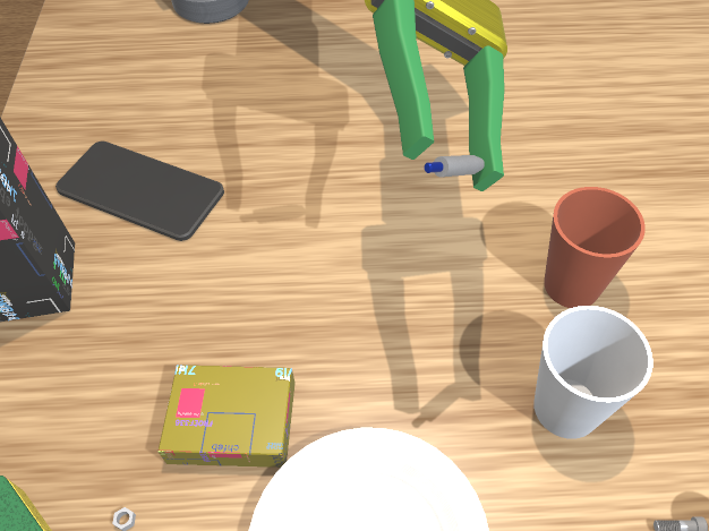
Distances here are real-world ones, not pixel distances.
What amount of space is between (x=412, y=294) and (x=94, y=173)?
0.325 m

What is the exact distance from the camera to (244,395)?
511 millimetres

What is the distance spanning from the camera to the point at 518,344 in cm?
55.9

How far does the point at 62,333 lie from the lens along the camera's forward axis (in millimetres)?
577

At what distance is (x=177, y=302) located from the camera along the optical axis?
591 mm

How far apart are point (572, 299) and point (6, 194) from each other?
0.434 meters

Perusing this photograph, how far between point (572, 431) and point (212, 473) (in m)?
0.261

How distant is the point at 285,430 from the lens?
501 mm

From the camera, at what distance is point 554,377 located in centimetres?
44.5

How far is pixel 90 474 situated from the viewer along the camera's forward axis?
20.04 inches

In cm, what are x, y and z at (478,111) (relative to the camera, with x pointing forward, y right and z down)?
(41.6, 7.5, -9.3)

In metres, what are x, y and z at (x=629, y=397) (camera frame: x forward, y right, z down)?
(0.433, 0.173, 0.084)

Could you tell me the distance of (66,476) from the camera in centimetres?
50.9

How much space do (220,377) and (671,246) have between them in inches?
15.95

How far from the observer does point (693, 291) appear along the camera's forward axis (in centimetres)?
58.3

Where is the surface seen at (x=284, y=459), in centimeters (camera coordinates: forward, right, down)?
(49.9, -4.9, 13.8)
